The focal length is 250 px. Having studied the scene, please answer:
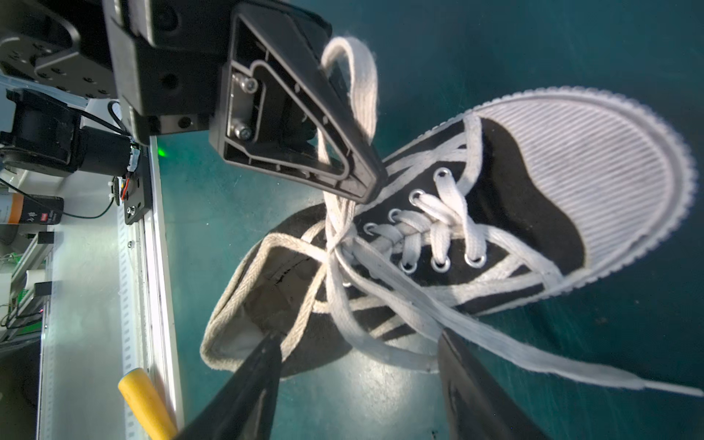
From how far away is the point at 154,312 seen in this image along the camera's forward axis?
0.33 m

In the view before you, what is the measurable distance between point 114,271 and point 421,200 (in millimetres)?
526

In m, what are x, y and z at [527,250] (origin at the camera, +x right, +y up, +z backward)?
(0.071, -0.019, -0.101)

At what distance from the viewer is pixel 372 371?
17.3 centimetres

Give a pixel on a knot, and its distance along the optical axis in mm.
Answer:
[335,247], 111 mm

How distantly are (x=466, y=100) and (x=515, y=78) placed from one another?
28mm

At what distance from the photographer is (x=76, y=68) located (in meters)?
0.15

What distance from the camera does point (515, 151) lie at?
11.2cm

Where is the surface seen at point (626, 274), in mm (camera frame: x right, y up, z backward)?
(129, -32, -117)

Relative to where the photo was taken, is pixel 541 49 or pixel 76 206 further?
pixel 76 206

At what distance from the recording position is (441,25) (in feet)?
0.57

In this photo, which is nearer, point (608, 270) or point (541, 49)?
point (608, 270)

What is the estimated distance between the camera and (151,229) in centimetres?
35.9

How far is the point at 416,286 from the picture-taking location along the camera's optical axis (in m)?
0.11

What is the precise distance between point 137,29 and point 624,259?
19.2 centimetres

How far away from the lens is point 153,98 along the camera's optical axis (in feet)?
0.31

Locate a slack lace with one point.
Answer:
[381,351]

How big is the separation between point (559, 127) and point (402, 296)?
3.72 inches

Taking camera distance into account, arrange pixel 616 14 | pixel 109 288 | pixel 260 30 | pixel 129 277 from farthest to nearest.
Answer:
pixel 109 288 > pixel 129 277 > pixel 616 14 > pixel 260 30
